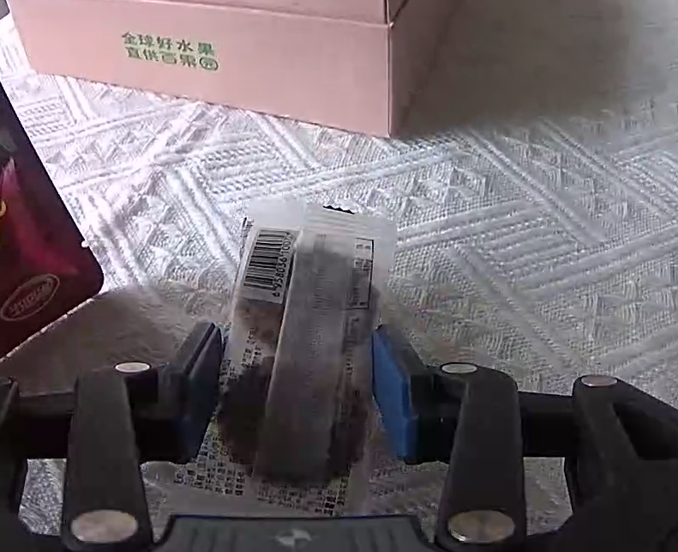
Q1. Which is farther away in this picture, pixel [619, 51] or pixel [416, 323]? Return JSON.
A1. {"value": "pixel [619, 51]"}

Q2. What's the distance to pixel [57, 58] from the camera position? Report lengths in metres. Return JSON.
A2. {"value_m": 0.284}

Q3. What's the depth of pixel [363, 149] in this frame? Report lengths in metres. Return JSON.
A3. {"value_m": 0.248}

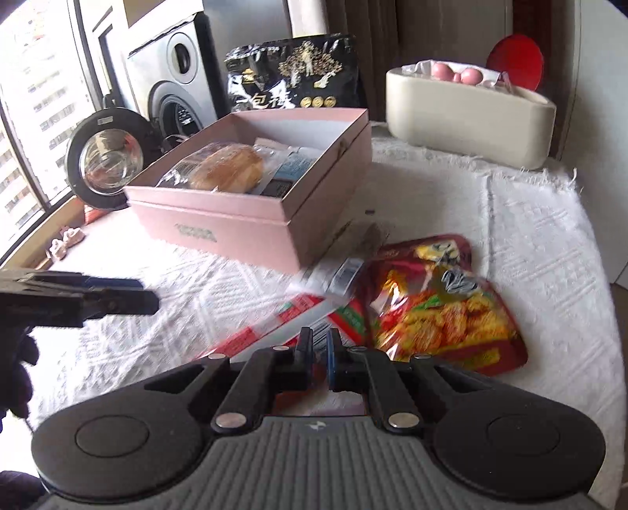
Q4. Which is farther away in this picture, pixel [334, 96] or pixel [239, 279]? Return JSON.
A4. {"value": "pixel [334, 96]"}

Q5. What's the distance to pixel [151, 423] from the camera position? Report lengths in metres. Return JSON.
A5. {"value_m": 0.048}

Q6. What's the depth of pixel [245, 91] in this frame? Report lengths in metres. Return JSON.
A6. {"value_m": 0.422}

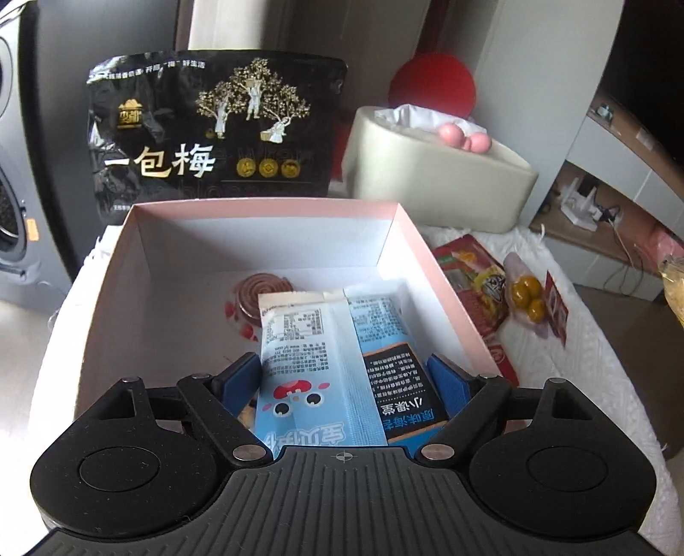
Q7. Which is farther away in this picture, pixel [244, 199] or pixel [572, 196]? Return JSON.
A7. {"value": "pixel [572, 196]"}

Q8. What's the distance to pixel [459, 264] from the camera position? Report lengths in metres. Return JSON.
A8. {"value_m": 0.288}

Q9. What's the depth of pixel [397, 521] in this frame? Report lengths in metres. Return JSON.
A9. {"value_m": 0.042}

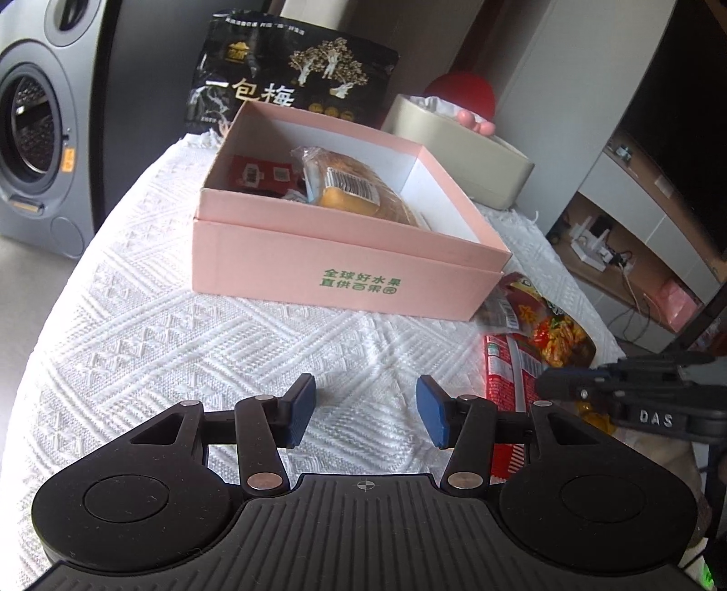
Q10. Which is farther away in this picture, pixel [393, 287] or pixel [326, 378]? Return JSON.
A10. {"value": "pixel [393, 287]"}

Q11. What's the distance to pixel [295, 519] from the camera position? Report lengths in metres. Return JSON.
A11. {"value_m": 0.049}

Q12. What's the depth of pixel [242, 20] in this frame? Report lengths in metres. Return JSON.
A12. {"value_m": 0.272}

